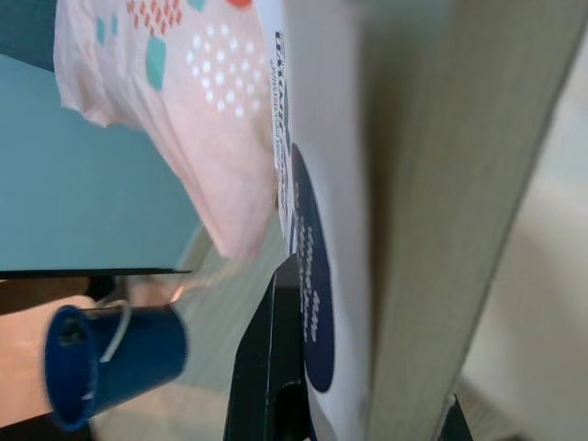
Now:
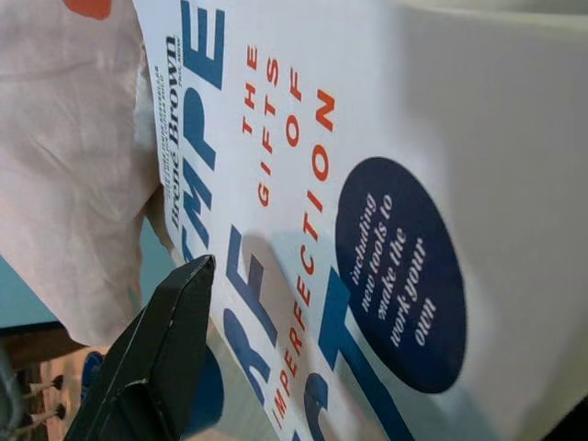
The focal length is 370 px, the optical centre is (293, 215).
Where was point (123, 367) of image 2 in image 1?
on the gripper
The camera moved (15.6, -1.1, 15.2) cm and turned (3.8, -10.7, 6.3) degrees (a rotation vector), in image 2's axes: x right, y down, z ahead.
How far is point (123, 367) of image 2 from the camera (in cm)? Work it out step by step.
Same point in image 1: it moves with the camera, so can't triangulate
Depth by eye ≈ 6.9 cm
